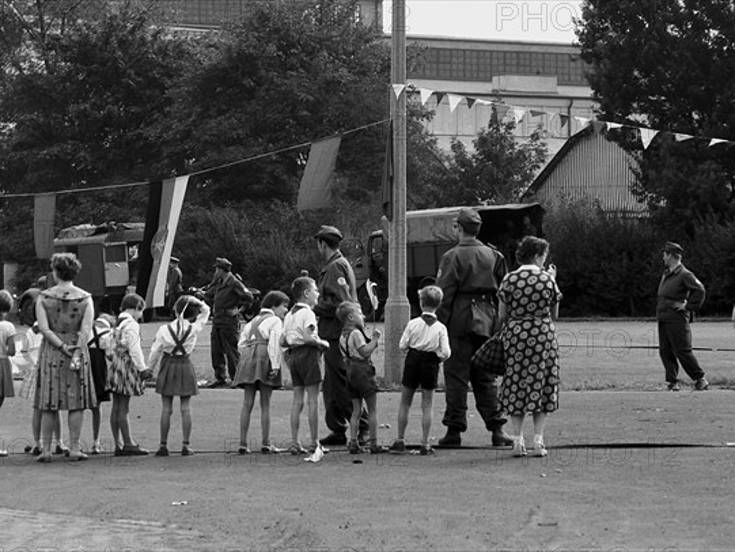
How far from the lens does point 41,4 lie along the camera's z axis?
66.5 m

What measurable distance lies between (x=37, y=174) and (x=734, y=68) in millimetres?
28456

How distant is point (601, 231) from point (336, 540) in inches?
1523

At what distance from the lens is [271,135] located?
56.6 metres

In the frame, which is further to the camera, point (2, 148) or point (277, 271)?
point (2, 148)

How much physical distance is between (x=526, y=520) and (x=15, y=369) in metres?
7.64

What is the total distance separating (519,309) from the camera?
1272 cm

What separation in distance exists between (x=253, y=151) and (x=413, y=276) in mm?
16337

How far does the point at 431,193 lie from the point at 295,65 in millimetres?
7259

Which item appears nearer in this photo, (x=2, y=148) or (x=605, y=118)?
(x=605, y=118)

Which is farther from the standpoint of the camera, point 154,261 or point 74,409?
point 154,261

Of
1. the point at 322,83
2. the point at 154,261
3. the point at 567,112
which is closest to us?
the point at 154,261

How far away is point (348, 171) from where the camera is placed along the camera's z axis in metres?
57.5

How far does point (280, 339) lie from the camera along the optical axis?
13.5 meters

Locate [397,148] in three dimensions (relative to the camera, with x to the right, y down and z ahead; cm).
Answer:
(37, -156, 1905)

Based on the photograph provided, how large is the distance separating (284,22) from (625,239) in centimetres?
1807

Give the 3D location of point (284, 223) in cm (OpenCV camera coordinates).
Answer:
(-284, -180, 5314)

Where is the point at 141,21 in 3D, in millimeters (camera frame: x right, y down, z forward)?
(-9287, -10490, 63722)

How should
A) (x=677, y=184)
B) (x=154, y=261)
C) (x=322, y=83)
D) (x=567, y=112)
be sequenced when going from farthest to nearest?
(x=567, y=112) → (x=322, y=83) → (x=677, y=184) → (x=154, y=261)

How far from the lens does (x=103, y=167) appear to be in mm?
61807

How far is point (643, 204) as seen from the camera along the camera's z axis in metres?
56.2

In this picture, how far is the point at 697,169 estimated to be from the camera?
151 feet

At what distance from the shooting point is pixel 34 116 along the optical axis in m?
61.8
